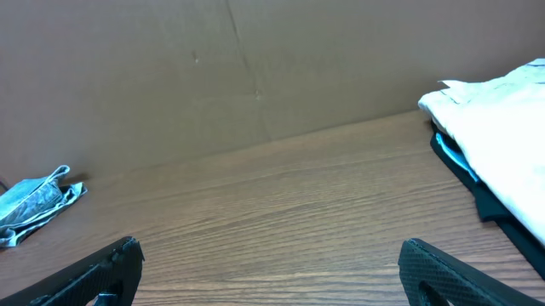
The camera sees point column 126, row 116 at a depth of 656 mm.
Checking point column 254, row 66 against point column 405, row 271, the farther from the camera turns out to be point column 254, row 66.
The picture puts point column 387, row 49 at a depth of 527 mm.
The range from the camera to point column 458, row 184 is 357 mm.
